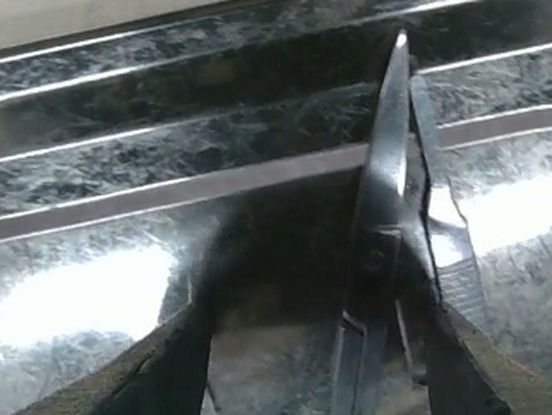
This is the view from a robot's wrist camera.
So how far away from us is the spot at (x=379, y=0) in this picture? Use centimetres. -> It's 12.7cm away.
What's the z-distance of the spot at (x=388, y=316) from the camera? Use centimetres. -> Roughly 15.2cm from the viewpoint.
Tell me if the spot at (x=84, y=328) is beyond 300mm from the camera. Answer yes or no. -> No.
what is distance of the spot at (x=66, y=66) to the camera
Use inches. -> Somewhere near 5.3in.
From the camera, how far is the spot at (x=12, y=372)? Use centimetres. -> Somewhere near 16.1cm.
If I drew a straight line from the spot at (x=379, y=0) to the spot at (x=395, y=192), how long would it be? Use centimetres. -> That's roughly 4.0cm.
